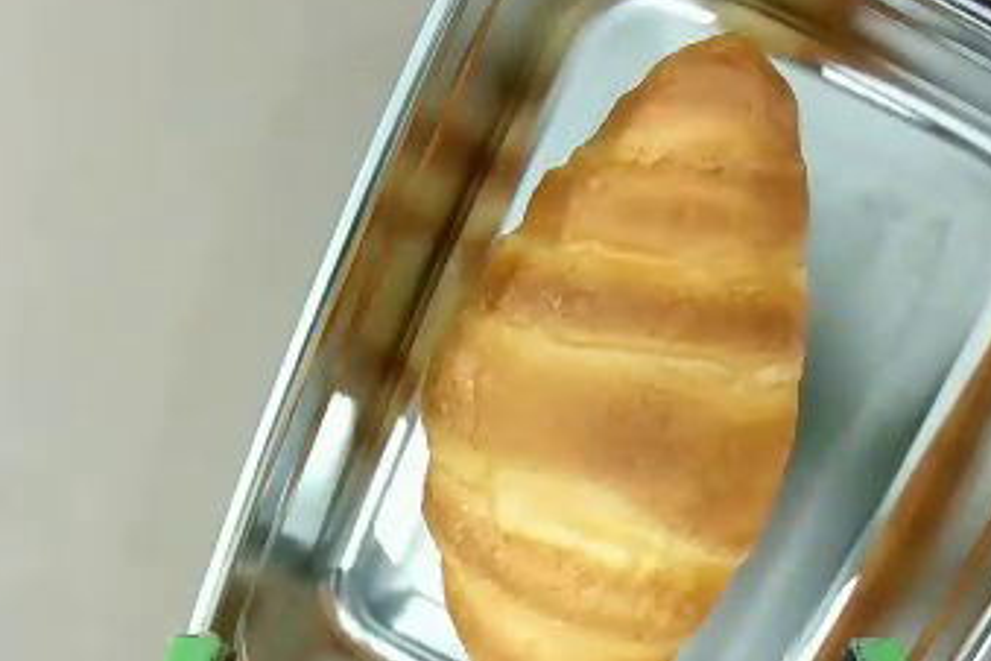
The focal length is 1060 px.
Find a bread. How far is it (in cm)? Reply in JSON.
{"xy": [612, 375], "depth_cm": 17.5}
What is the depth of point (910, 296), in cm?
20.5
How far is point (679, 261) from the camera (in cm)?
17.7
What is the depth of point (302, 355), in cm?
17.6
